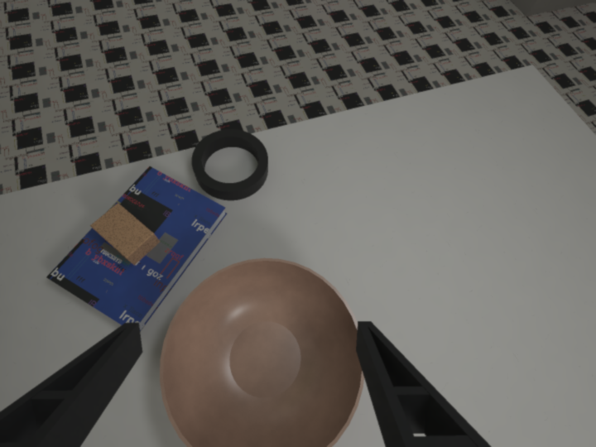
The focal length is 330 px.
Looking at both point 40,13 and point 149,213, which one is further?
point 40,13

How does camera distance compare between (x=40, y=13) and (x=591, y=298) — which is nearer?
(x=591, y=298)

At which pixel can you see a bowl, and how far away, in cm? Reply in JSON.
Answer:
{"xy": [261, 359], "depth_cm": 36.9}

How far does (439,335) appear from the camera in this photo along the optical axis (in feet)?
1.31

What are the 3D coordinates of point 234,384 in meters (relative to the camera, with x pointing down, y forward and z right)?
(0.172, 0.356, -0.068)

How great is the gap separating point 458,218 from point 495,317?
137 mm

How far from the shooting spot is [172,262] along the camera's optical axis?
0.39 metres

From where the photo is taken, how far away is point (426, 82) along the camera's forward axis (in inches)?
65.91

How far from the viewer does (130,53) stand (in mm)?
1581

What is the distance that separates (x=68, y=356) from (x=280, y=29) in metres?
1.81

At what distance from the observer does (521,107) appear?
576mm

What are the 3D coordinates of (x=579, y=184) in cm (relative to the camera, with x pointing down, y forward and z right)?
(-6.1, 51.7, 43.6)

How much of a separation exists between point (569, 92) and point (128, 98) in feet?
7.16

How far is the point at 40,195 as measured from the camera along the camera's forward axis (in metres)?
0.43

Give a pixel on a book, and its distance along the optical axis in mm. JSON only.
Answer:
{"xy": [156, 271], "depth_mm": 385}

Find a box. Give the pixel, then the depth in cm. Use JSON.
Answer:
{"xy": [126, 233], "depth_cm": 37.4}

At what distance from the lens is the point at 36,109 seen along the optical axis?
1.40 metres

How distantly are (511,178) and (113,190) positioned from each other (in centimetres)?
57.6

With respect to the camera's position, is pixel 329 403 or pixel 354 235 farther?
pixel 354 235

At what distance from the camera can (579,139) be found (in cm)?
55.6
